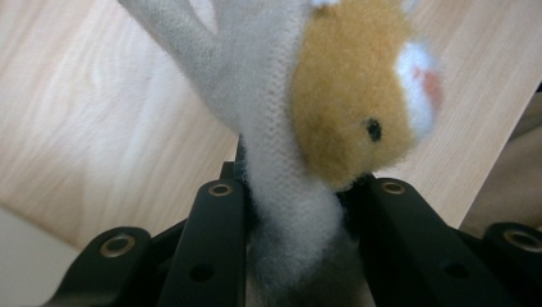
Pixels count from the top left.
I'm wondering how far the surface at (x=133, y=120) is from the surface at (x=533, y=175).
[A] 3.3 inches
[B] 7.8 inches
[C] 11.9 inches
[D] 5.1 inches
C
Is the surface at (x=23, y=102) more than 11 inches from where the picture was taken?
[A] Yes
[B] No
B
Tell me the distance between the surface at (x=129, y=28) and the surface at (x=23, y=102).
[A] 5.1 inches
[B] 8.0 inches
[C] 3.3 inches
C
